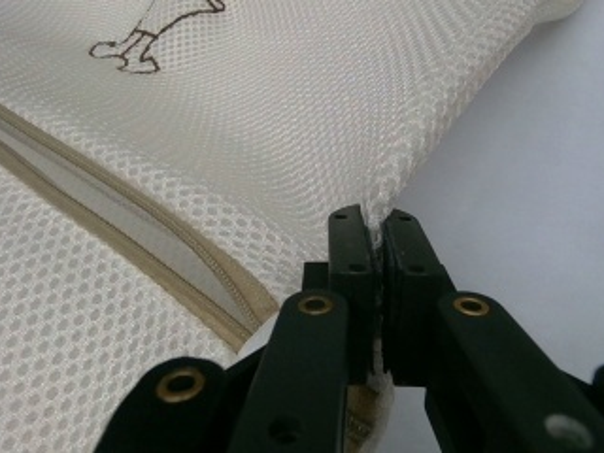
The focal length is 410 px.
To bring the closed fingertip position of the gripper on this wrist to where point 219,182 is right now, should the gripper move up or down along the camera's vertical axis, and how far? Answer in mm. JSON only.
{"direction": "up", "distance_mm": 22}

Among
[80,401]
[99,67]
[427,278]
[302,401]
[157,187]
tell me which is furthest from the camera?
[99,67]

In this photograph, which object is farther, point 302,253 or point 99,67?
point 99,67

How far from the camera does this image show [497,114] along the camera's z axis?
185 millimetres

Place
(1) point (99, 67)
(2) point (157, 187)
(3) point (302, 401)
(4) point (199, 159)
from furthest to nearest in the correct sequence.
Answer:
(1) point (99, 67), (4) point (199, 159), (2) point (157, 187), (3) point (302, 401)

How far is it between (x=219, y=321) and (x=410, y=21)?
0.499ft

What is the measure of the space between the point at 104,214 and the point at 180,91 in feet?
0.266

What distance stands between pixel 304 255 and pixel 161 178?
6.0 centimetres

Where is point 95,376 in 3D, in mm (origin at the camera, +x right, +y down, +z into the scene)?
(-50, 37, 104)

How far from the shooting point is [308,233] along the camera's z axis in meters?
0.129

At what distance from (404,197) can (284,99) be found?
0.228 ft

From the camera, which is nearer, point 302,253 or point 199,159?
point 302,253

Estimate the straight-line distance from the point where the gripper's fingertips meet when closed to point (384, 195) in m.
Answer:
0.016

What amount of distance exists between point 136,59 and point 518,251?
8.05 inches

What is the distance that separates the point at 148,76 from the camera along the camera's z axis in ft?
0.687

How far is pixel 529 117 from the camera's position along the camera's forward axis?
0.181m

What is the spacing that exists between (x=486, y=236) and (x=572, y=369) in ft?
0.176

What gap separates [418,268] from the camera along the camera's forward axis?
77 millimetres

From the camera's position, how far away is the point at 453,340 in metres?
0.061

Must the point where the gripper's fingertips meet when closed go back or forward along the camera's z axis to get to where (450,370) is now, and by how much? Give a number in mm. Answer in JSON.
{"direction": "back", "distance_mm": 47}

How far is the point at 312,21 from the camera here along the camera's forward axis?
202 millimetres

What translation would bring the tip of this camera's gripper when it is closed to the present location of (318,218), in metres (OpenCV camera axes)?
(-0.012, -0.009, 0.028)

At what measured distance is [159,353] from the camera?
4.26 inches

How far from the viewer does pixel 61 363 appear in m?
0.108

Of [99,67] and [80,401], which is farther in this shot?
[99,67]

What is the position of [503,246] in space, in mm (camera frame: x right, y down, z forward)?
(77, 8, 152)

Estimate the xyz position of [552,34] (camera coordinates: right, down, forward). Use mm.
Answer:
(133, -102, 207)
